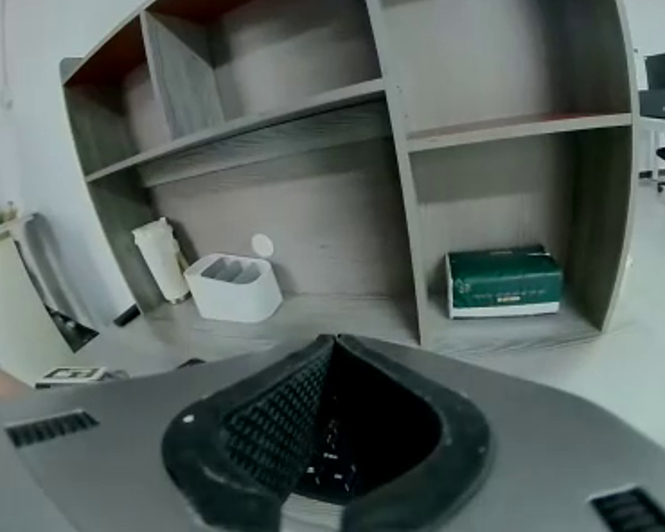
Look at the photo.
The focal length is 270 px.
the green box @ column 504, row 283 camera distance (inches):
13.1
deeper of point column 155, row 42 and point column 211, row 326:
point column 211, row 326
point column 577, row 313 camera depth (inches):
12.5
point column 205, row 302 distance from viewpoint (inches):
20.3
